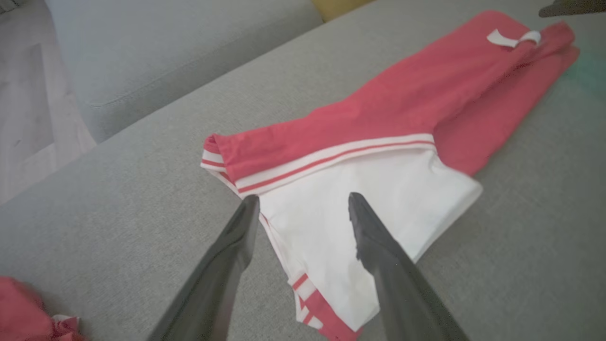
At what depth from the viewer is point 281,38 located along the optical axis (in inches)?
19.58

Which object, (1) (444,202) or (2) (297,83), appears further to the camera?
(2) (297,83)

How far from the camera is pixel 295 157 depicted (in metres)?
0.186

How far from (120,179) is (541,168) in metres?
0.406

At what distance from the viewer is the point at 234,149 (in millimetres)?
179

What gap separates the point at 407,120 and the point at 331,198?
96mm

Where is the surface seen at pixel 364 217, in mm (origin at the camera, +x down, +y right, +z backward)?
(14, 23, -86)

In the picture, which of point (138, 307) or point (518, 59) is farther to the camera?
point (518, 59)

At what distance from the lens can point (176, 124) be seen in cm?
27.6

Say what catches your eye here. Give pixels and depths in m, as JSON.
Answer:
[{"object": "sofa backrest", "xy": [166, 51], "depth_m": 0.420}]

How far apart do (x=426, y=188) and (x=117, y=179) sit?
0.956ft

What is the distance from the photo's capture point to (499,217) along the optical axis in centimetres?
18.0

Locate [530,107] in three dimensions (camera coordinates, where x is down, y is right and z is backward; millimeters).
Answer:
(-74, 228, -222)

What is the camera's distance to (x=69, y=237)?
205mm

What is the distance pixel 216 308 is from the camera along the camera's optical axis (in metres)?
0.062

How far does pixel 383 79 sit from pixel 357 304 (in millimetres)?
225

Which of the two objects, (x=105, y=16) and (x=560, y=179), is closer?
(x=560, y=179)

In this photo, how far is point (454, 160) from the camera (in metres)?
0.191
